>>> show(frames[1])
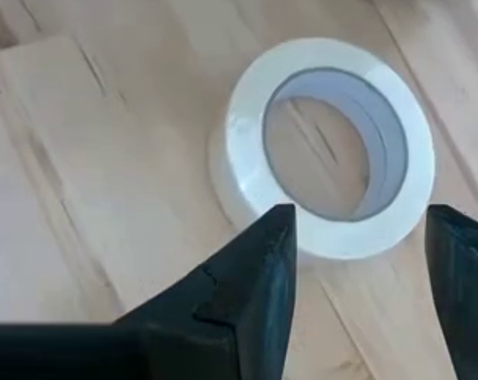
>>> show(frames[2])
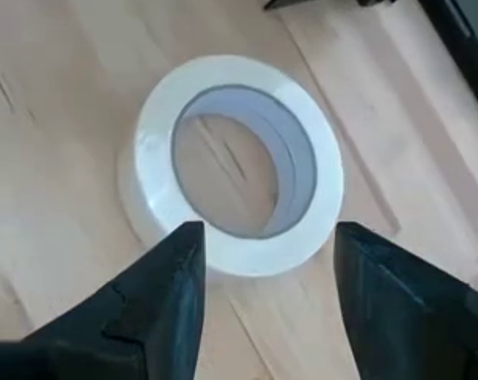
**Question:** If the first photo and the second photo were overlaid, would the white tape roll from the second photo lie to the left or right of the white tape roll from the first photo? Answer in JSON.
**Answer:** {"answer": "left"}

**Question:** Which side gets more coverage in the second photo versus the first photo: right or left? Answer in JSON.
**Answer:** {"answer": "right"}

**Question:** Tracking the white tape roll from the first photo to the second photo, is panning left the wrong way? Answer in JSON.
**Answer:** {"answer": "no"}

